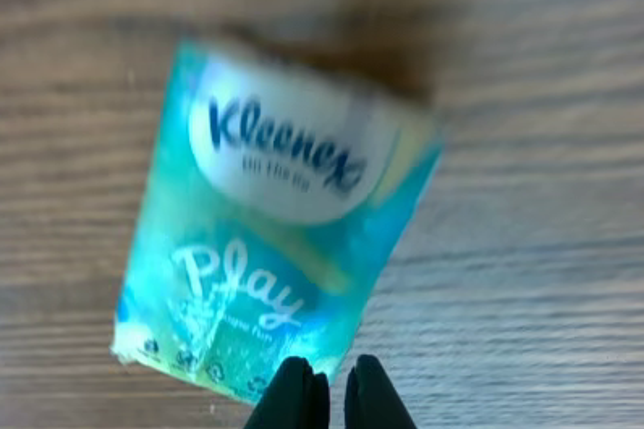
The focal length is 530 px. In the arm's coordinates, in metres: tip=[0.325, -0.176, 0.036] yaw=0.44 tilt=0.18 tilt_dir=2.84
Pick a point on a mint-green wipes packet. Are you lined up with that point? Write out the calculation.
Mint-green wipes packet: pixel (295, 157)
Where the gripper would land: (321, 344)
Error right in the picture ~ -0.005 m
Error up in the picture ~ 0.040 m
Picture right, in the arm's axes = (cos(yaw), sin(yaw)) = (cos(0.44), sin(0.44)) = (0.905, 0.426)
Picture up, in the arm's axes = (-sin(yaw), cos(yaw)) = (-0.426, 0.905)
Move = error right * picture right + error up * picture up = -0.005 * (0.905, 0.426) + 0.040 * (-0.426, 0.905) = (-0.022, 0.034) m
New position = tip + move = (0.325, -0.176) + (-0.022, 0.034) = (0.303, -0.142) m
Length of the move = sqrt((-0.022)**2 + 0.034**2) = 0.040 m
Lined up (within 0.02 m)? 0.040 >= 0.02, so no
